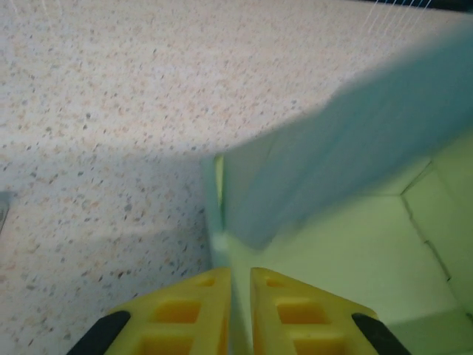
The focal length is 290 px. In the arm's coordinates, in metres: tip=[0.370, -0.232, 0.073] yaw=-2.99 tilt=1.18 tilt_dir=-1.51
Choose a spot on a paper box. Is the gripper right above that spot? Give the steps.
Paper box: at (333, 244)
Going straight down, the gripper lands at: (214, 325)
Offset right in the picture ≈ 0.066 m
Offset up in the picture ≈ 0.046 m
Picture right, in the arm's axes = (cos(yaw), sin(yaw)) = (cos(-2.99), sin(-2.99)) = (-0.989, -0.151)
Picture up, in the arm's axes = (-sin(yaw), cos(yaw)) = (0.151, -0.989)
Move = offset right × picture right + offset up × picture up = 0.066 × (-0.989, -0.151) + 0.046 × (0.151, -0.989) = (-0.058, -0.055) m
Target = tip + move = (0.370, -0.232) + (-0.058, -0.055) = (0.312, -0.287) m
Distance to move = √((-0.058)² + (-0.055)²) = 0.080 m
Lined up (within 0.02 m)? 0.080 ≥ 0.02, so no
